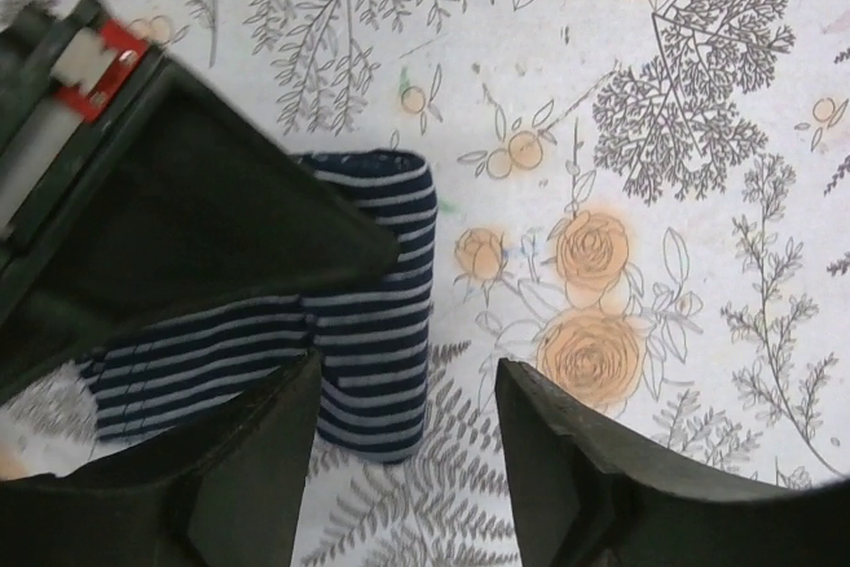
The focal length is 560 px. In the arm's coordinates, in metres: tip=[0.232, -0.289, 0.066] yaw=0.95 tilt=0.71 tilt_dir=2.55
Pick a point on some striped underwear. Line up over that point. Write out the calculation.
Striped underwear: pixel (172, 370)
Spot straight below the gripper: (408, 351)
Offset right in the image ≈ -0.084 m
Offset up in the image ≈ -0.012 m
Image right, in the arm's axes = (cos(yaw), sin(yaw)) = (cos(0.95), sin(0.95)) = (0.582, 0.813)
Image up, in the arm's axes = (-sin(yaw), cos(yaw)) = (-0.813, 0.582)
Move = offset right * image right + offset up * image up = -0.084 * (0.582, 0.813) + (-0.012) * (-0.813, 0.582) = (-0.039, -0.075) m
Goal = tip + move = (0.232, -0.289) + (-0.039, -0.075) = (0.193, -0.364) m
Distance to move = sqrt((-0.039)^2 + (-0.075)^2) = 0.085 m
Already lined up (within 0.02 m)? 0.085 >= 0.02, so no
